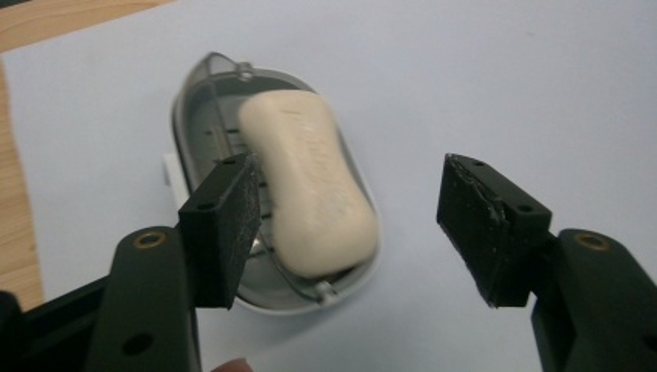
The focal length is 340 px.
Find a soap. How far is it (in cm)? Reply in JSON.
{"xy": [324, 225], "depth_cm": 14.4}
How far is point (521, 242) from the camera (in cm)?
7.6
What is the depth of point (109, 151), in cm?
20.7
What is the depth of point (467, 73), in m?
0.237
